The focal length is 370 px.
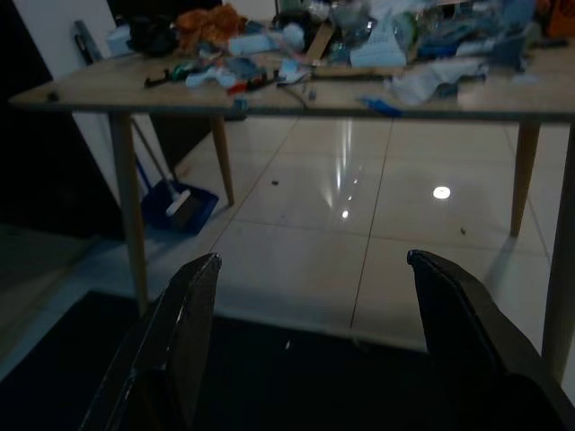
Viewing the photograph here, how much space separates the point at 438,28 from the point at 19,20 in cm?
101.3

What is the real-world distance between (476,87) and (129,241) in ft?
2.732

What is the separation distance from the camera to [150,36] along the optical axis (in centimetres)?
82.2

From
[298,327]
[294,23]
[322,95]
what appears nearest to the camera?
[322,95]

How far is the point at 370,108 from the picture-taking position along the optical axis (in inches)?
19.14

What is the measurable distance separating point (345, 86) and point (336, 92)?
0.022m

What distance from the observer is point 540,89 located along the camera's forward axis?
45.7cm

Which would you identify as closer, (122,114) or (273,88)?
(273,88)

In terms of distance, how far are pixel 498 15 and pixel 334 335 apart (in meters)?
0.783

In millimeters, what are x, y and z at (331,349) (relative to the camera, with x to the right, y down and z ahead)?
(113, 357, 928)

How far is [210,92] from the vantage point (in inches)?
24.07

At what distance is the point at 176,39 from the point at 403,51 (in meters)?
0.521

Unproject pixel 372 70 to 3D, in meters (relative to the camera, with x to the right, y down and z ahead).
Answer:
(0.129, -0.212, 0.558)

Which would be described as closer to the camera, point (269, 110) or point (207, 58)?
point (269, 110)

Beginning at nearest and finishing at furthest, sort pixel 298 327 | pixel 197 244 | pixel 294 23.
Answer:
pixel 294 23 → pixel 298 327 → pixel 197 244

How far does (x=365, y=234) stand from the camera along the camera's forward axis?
1262mm

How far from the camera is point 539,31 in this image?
1.984 ft

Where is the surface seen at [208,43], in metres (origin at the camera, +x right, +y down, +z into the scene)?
(-0.171, -0.360, 0.793)

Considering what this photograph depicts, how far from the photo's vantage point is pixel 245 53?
0.761m

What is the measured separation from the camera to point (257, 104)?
54.5cm

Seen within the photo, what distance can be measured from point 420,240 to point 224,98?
872mm

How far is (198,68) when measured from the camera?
0.691m

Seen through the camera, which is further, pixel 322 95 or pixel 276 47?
pixel 276 47
